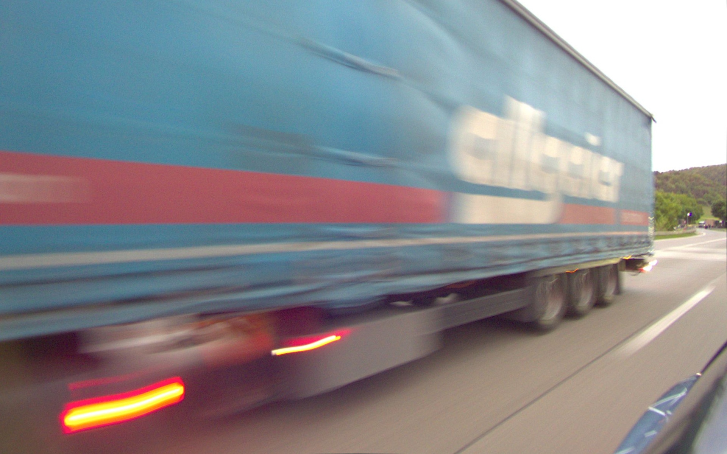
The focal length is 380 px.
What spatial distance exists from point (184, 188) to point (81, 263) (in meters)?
0.56

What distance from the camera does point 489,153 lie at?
4.02 meters

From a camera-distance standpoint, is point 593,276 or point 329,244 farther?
point 593,276

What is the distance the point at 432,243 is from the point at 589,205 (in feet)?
13.6

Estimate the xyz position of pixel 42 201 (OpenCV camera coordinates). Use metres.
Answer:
(-1.35, -0.08, 1.60)

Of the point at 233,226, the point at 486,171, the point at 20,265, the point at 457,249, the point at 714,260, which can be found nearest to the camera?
the point at 20,265

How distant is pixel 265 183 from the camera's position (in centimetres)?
226

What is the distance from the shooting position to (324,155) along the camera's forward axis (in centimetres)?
254

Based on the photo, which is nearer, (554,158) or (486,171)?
(486,171)

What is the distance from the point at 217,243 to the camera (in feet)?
6.91

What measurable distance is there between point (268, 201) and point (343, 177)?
1.96 feet

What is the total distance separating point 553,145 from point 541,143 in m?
0.38

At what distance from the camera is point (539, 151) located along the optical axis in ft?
15.7

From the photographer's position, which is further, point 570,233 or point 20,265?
point 570,233

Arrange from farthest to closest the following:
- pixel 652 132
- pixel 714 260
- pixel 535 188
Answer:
1. pixel 714 260
2. pixel 652 132
3. pixel 535 188

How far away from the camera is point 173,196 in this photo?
1951mm

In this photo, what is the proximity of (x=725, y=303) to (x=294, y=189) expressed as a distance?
8.82 meters

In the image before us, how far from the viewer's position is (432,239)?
3.18 metres

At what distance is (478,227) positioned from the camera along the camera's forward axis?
381cm

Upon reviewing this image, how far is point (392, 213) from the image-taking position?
2.98 meters

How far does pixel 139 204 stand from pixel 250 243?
1.93 ft

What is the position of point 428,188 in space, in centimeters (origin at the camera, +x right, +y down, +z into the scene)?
(60, -28, 322)

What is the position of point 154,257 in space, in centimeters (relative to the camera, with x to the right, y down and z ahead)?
(-102, 17, 188)
